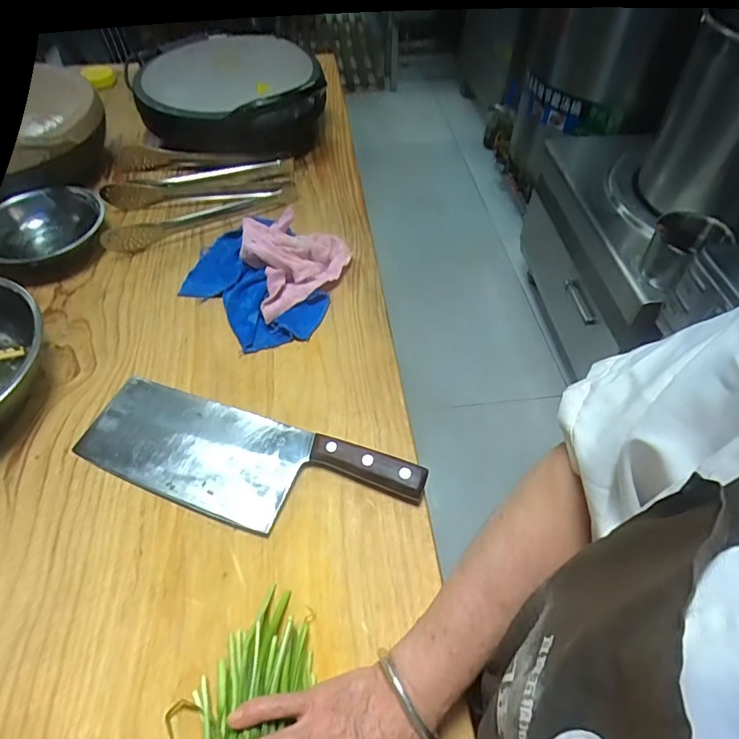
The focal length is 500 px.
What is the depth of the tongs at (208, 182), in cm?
78.1
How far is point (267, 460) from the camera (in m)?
0.477
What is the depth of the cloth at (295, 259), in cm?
64.0
